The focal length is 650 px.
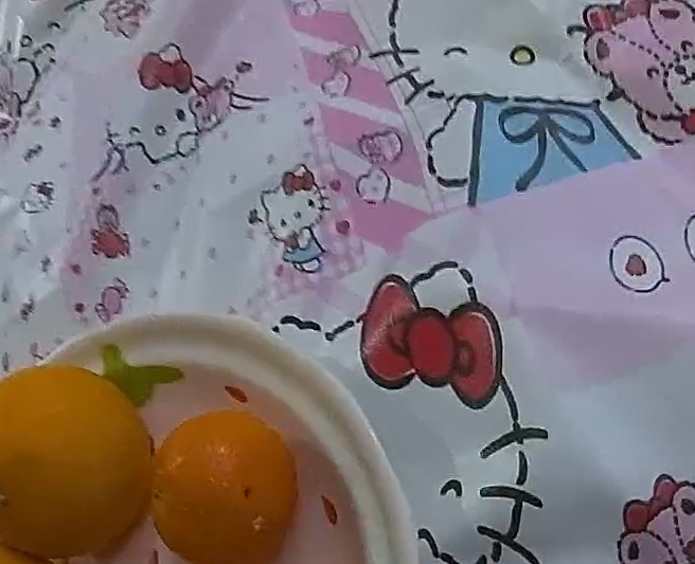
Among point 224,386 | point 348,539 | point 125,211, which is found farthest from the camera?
point 125,211

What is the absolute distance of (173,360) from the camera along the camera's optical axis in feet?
0.67

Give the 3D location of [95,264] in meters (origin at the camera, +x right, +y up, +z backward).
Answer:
(-0.096, 0.010, -0.241)

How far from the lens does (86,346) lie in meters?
0.21

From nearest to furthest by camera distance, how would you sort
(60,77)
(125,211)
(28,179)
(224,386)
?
1. (224,386)
2. (125,211)
3. (28,179)
4. (60,77)

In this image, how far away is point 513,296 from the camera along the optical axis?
166 mm

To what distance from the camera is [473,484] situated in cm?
15.1

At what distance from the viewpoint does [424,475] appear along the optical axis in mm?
159

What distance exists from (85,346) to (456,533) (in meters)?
0.14

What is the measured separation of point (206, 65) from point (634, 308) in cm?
19.8

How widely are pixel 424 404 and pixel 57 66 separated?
269mm

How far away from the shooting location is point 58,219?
25.3 centimetres

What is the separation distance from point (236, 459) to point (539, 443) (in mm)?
74

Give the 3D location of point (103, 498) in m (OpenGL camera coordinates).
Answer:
(-0.072, -0.063, -0.176)

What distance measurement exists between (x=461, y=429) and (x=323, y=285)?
0.209ft

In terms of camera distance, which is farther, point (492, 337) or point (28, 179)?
point (28, 179)

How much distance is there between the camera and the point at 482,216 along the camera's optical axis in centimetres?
18.3

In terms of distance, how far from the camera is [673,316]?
14.7cm

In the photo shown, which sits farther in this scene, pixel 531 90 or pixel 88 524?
pixel 531 90

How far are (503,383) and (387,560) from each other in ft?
0.17

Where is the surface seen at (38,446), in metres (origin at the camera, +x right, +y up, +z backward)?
(-0.089, -0.045, -0.170)

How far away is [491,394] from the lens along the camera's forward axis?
6.22 inches

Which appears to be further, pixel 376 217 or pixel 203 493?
pixel 376 217
